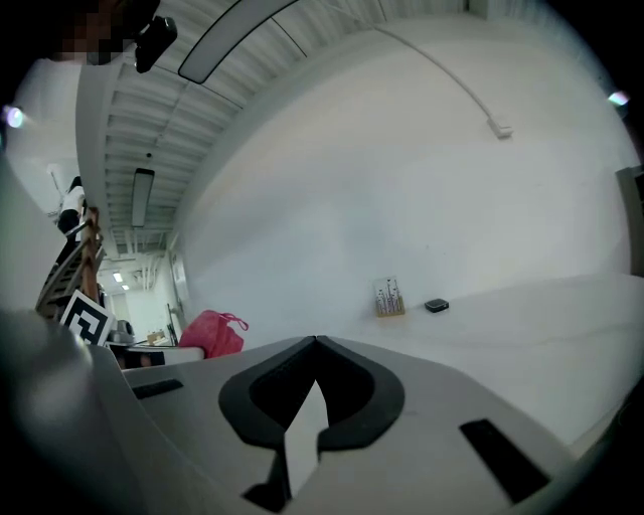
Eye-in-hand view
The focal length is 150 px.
- Judging by depth only, is the pink cloth at (213, 333) nearer to the viewer than the point at (249, 177)? Return a boolean.
- True
- What depth would a depth sensor at the camera report for the point at (309, 259) in inches?
- 27.7 in
- Is the point at (381, 217) nearer to the camera than the point at (314, 244), or the other way round?
- The point at (381, 217)
- I'm trying to figure out if the point at (222, 278) or the point at (198, 176) is closer to the camera. Which?
- The point at (222, 278)
- I'd like the distance from the camera to the point at (380, 206). (Unit: inches)
- 21.4 in
